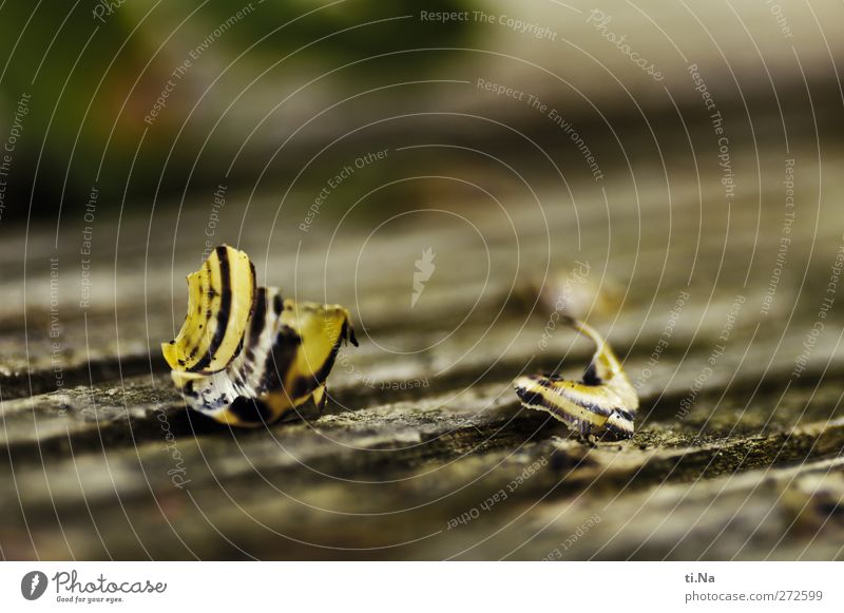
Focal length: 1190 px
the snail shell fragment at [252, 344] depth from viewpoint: 93 millimeters
